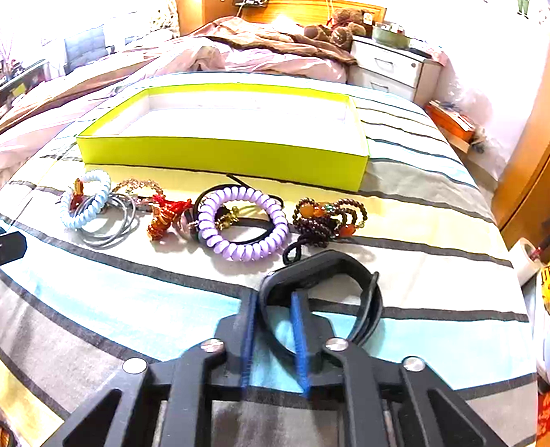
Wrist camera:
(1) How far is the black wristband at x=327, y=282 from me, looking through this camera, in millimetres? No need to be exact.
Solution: 137 mm
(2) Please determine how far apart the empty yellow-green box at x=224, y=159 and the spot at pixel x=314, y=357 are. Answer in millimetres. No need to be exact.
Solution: 159 mm
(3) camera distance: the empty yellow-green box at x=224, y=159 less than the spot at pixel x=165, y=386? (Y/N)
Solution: N
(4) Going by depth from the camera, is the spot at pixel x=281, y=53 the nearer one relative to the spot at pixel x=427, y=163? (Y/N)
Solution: N
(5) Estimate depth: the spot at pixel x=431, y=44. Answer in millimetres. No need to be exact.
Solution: 997 mm
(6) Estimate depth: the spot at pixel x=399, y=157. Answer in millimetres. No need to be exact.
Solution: 237 mm
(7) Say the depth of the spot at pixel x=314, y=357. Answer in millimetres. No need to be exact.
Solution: 72 mm
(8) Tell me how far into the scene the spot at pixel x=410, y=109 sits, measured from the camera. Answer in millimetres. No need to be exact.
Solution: 366 mm
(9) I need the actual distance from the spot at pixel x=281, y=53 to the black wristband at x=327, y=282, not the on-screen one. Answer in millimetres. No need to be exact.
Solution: 1166 mm
